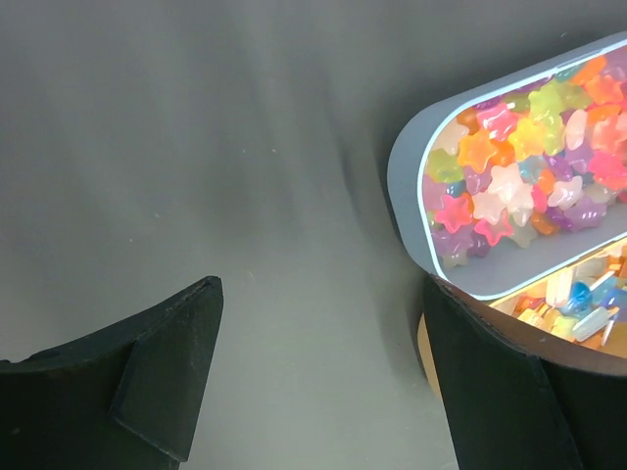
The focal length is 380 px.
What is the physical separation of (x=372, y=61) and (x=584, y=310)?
0.211 metres

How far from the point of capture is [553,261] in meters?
0.206

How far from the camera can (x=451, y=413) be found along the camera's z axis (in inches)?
4.54

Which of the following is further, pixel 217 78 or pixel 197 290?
pixel 217 78

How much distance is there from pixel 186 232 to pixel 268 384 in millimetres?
103

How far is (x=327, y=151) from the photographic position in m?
0.197

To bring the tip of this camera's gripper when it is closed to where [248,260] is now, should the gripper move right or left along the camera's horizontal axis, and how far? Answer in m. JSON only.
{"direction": "left", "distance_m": 0.038}

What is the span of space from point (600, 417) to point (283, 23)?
183 millimetres

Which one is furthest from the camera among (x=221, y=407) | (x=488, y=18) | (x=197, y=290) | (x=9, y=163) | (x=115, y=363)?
(x=221, y=407)

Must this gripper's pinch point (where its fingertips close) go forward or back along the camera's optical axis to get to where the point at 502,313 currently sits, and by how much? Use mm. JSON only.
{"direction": "back", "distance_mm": 47}

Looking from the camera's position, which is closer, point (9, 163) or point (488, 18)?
point (9, 163)

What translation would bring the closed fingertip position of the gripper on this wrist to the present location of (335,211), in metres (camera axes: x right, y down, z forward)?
(0.008, -0.032, 0.058)

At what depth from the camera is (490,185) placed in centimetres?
20.4

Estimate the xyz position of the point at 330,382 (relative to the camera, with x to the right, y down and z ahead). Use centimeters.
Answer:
(0.7, 9.1, 23.6)

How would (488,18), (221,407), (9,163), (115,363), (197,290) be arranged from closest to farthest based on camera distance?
(115,363), (197,290), (9,163), (488,18), (221,407)

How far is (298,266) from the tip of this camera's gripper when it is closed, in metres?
0.062

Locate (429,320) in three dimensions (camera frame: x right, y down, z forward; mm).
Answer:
(41, 31, 140)

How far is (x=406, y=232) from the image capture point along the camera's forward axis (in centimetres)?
20.6

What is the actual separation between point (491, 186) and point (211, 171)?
14.6 centimetres

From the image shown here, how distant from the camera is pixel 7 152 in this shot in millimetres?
162

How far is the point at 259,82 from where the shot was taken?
18.0 centimetres

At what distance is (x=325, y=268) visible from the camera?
0.705 ft

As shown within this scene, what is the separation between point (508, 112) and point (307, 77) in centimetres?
10.3

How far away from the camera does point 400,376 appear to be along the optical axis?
0.249m

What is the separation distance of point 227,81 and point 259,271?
0.096 meters

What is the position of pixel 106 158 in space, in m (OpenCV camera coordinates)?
(-0.096, -0.035, 0.172)
